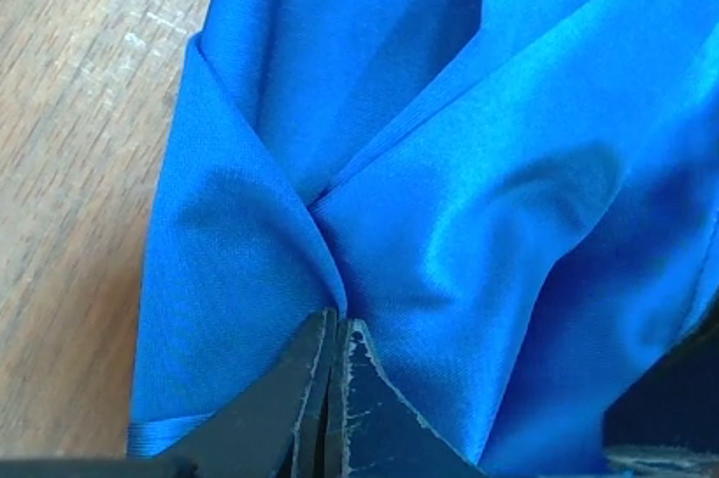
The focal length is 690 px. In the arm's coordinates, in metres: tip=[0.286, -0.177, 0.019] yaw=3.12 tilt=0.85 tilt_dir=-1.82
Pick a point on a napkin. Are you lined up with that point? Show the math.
Napkin: pixel (505, 111)
Where the gripper would land, going straight down: (331, 329)
Offset right in the picture ~ 0.038 m
Offset up in the picture ~ 0.050 m
Picture right, in the arm's axes = (cos(yaw), sin(yaw)) = (cos(3.12), sin(3.12)) = (-1.000, 0.022)
Picture up, in the arm's axes = (-sin(yaw), cos(yaw)) = (-0.022, -1.000)
Move = offset right * picture right + offset up * picture up = 0.038 * (-1.000, 0.022) + 0.050 * (-0.022, -1.000) = (-0.039, -0.049) m
Goal = tip + move = (0.286, -0.177) + (-0.039, -0.049) = (0.247, -0.226) m
Length of the move = sqrt((-0.039)**2 + (-0.049)**2) = 0.063 m
Lined up (within 0.02 m)? 0.063 >= 0.02, so no
